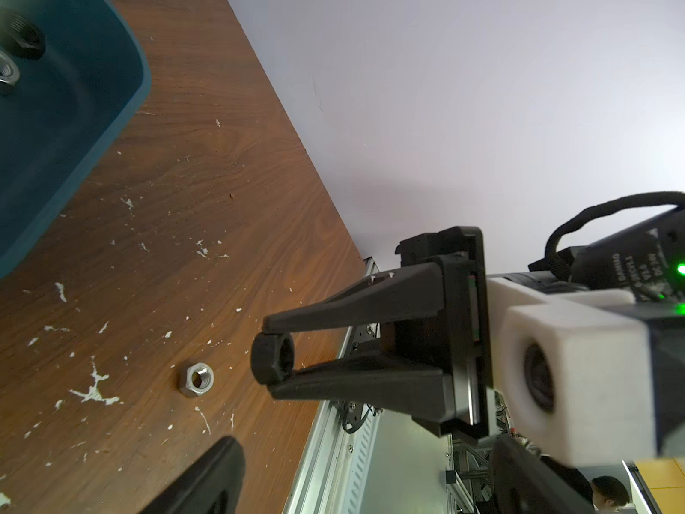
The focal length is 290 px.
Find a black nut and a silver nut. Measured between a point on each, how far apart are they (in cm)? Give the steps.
Black nut: pixel (274, 350), depth ~ 12.1 cm
Silver nut: pixel (197, 381), depth ~ 24.7 cm
Gap in the image plane ~ 11.8 cm
Depth gap = 24.7 - 12.1 = 12.6 cm
Straight-line distance = sqrt(gap in the image plane**2 + depth gap**2) = sqrt(11.8**2 + 12.6**2) = 17.3 cm
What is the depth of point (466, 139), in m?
0.547
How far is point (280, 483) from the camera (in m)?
0.293
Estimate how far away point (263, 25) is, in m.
0.527
